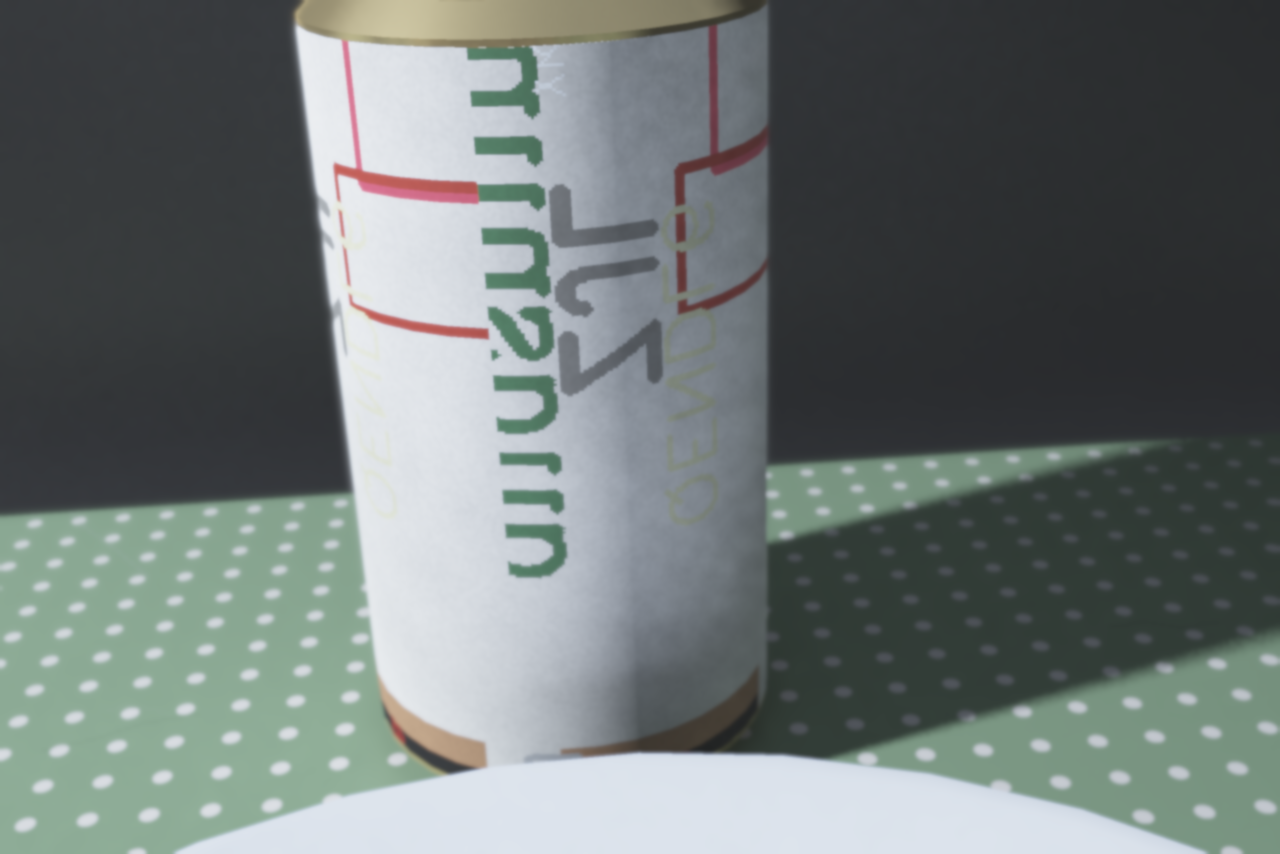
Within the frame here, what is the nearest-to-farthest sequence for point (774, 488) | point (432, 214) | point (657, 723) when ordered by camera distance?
point (432, 214)
point (657, 723)
point (774, 488)

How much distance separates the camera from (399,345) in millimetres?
201

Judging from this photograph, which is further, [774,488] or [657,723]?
[774,488]

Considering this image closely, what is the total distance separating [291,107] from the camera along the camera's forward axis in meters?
0.338

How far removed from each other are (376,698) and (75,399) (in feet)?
0.492

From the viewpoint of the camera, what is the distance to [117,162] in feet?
1.116

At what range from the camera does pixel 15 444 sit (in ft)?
1.203

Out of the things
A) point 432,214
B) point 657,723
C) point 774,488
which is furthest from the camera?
point 774,488

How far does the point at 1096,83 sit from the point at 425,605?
22.2 centimetres

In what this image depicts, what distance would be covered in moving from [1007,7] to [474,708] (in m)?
0.215

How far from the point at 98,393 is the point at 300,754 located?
0.507 ft

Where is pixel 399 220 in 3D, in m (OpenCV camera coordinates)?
(-0.031, -0.027, 0.192)

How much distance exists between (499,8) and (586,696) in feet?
0.324

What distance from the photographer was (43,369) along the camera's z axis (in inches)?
14.14

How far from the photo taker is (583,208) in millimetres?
188

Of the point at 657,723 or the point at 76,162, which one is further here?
the point at 76,162

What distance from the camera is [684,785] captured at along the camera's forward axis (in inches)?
7.84

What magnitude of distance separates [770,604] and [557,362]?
0.103 m

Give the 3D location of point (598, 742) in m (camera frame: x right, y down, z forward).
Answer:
(-0.006, 0.047, 0.221)

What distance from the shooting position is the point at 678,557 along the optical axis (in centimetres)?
21.4

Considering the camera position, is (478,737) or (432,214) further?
(478,737)

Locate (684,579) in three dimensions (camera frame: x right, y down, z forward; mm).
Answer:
(7, 22, 216)

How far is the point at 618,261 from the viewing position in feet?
0.629
